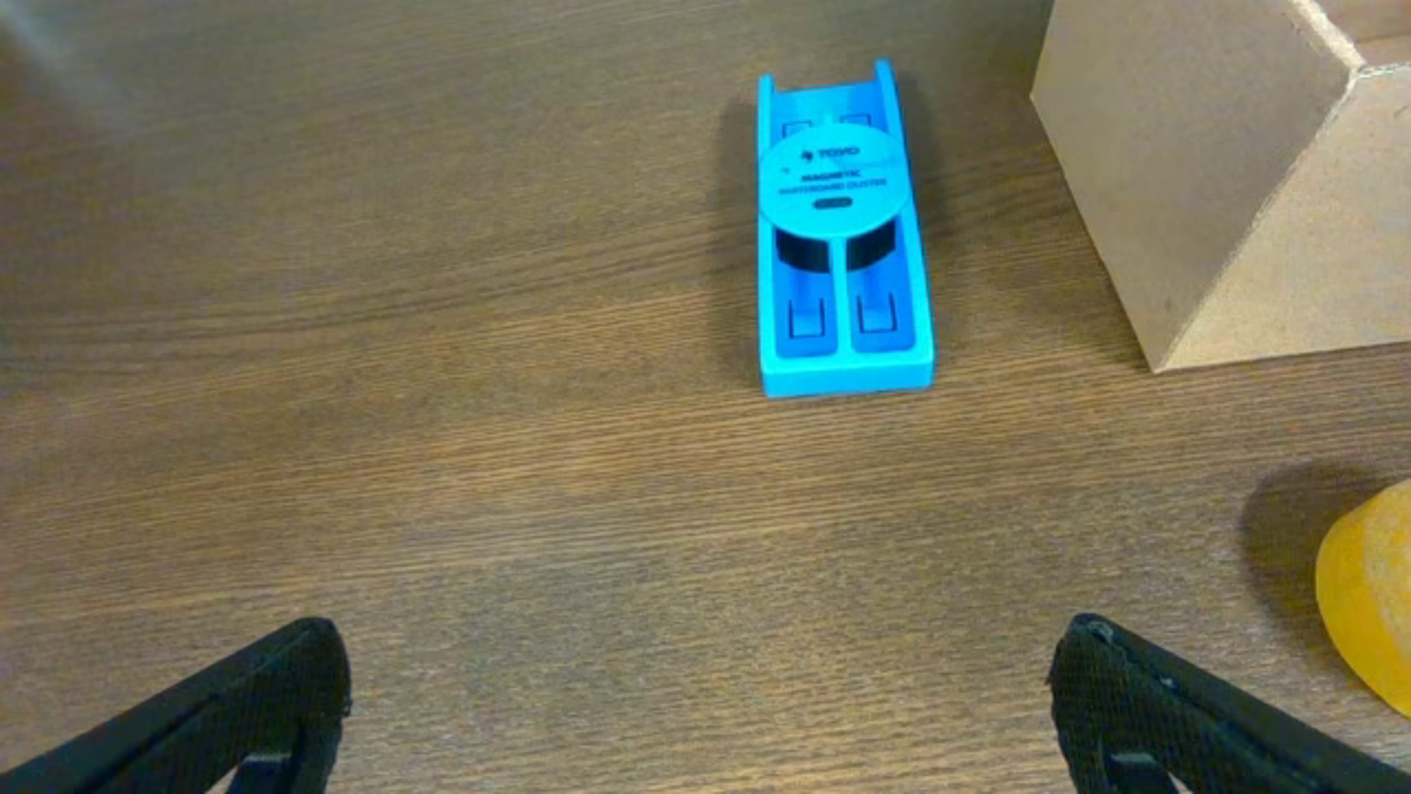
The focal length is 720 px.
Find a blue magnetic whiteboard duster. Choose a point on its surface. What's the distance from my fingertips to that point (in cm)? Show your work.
Where the fingertips would meet: at (700, 652), depth ≈ 9.5 cm
Blue magnetic whiteboard duster: at (845, 305), depth ≈ 22.2 cm
Forward = object depth - fingertip depth = 22.2 - 9.5 = 12.7 cm
Right of the fingertips ≈ 4.4 cm
Down from the fingertips ≈ -6.3 cm
Total distance = √(forward² + right² + down²) = √(12.7² + 4.4² + (-6.3)²) = 14.8 cm
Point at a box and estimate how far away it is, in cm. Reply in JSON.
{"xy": [1222, 106], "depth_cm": 16.5}
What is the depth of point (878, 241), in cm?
23.3
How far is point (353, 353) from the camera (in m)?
0.27
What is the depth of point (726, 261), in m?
0.27
